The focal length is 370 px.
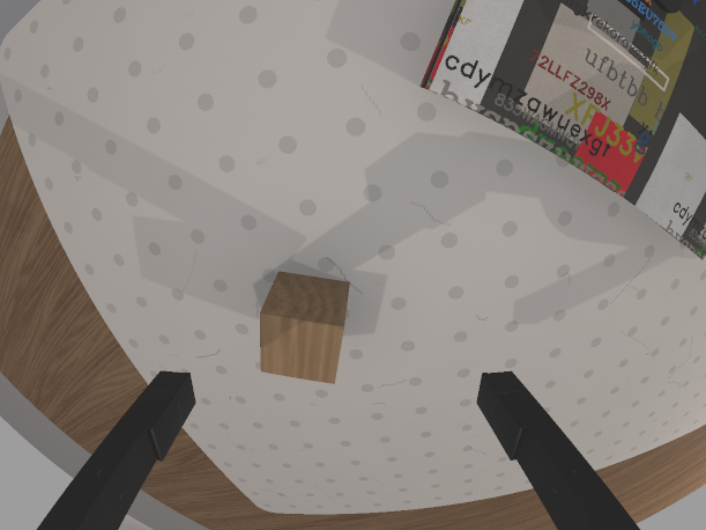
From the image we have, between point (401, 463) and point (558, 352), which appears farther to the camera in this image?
point (401, 463)

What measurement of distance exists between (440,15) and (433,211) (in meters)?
0.07

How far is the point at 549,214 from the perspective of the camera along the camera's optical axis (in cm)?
13.0

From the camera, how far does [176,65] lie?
0.11 metres

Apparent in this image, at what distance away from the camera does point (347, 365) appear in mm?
174

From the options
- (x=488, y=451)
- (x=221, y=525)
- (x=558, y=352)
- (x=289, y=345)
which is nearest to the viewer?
(x=289, y=345)

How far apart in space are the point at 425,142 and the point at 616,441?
0.879ft

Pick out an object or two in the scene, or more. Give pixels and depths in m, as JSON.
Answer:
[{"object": "block", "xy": [303, 326], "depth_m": 0.125}]

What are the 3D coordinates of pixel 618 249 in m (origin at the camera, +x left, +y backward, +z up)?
(-0.119, -0.134, 0.007)

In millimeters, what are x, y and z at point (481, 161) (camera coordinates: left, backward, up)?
(-46, -122, 37)

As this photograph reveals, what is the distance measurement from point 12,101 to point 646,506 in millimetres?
720

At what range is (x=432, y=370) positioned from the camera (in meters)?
0.17

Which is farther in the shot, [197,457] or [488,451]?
[197,457]

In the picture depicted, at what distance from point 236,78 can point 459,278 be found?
0.379ft

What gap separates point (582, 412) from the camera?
189mm

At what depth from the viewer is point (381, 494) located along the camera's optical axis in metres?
0.24

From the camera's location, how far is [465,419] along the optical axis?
0.630ft

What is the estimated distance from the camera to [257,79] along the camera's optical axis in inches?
4.43
